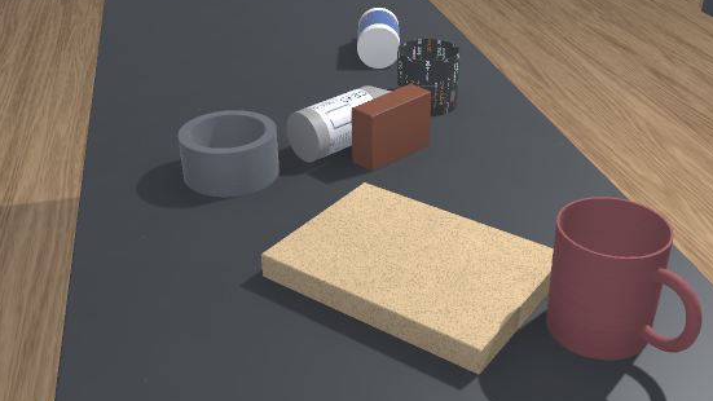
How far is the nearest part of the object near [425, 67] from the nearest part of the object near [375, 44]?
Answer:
8 centimeters
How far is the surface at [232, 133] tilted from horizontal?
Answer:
90 deg
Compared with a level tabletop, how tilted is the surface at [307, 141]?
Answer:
90 deg
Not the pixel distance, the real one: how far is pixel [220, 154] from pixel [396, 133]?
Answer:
18 centimeters
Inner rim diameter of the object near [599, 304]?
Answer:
8 centimeters
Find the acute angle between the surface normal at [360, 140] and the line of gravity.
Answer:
90 deg
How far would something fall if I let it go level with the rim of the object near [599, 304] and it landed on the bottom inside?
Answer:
9 centimeters
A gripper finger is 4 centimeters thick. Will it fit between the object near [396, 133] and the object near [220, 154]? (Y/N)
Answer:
Y
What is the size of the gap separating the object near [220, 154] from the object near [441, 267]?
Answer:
10 centimeters
